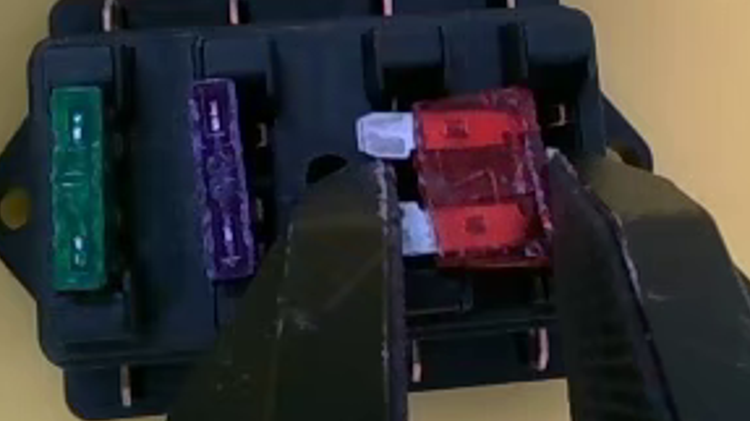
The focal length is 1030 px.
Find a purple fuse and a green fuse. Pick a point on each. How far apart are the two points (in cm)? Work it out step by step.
Purple fuse: at (220, 173), depth ≈ 10.7 cm
Green fuse: at (82, 184), depth ≈ 10.4 cm
Offset in the image plane ≈ 1.4 cm
Depth offset = 10.7 − 10.4 = 0.3 cm
Straight-line distance = √(offset in the image plane² + depth offset²) = √(1.4² + 0.3²) = 1.4 cm
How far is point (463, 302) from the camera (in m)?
0.113
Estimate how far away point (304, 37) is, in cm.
11.4
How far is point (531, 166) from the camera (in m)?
0.106
